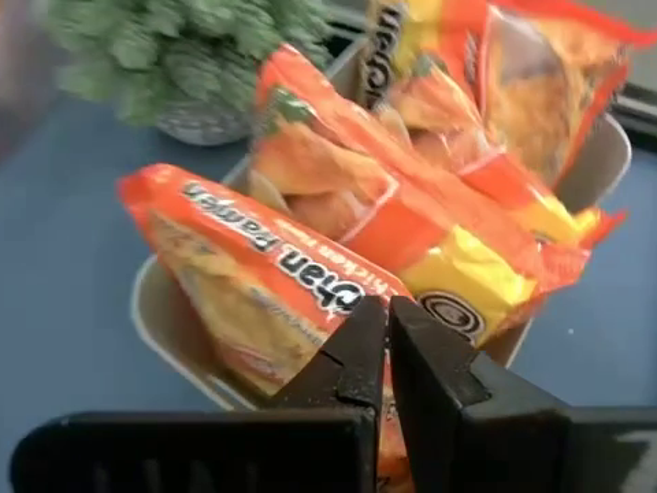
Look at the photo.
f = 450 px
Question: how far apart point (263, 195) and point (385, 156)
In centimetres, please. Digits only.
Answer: 4.3

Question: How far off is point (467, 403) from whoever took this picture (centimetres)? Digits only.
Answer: 6.0

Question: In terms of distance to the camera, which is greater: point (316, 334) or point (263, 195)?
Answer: point (263, 195)

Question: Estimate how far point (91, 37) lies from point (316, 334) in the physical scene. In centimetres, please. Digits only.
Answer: 17.2

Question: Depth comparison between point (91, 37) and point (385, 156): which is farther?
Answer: point (91, 37)

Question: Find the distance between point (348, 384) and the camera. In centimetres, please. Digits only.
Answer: 6.5

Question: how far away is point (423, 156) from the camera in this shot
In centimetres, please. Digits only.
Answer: 15.2

